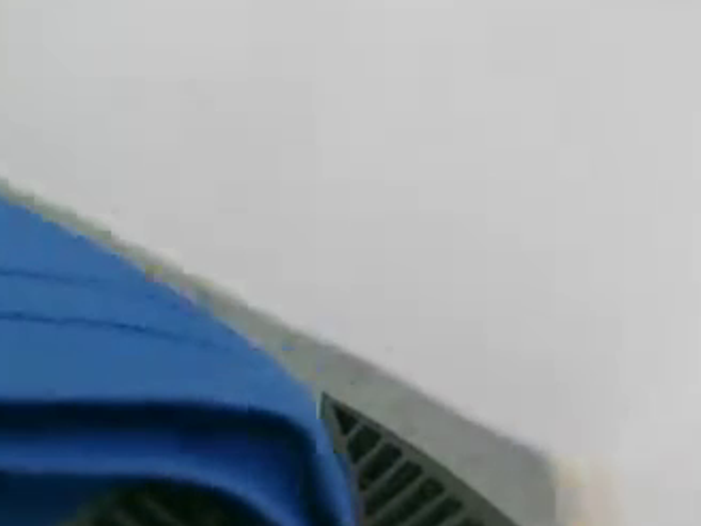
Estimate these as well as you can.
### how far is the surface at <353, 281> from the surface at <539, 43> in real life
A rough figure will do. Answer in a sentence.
The segment joining the surface at <539, 43> and the surface at <353, 281> has a length of 203 mm.

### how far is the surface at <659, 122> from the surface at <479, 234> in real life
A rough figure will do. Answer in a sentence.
The segment joining the surface at <479, 234> and the surface at <659, 122> has a length of 132 mm.

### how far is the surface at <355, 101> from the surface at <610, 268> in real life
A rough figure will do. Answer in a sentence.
The segment joining the surface at <610, 268> and the surface at <355, 101> has a length of 214 mm.

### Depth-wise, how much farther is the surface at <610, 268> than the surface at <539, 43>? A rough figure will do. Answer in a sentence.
From the viewpoint, the surface at <610, 268> is farther than the surface at <539, 43> by approximately 101 mm.

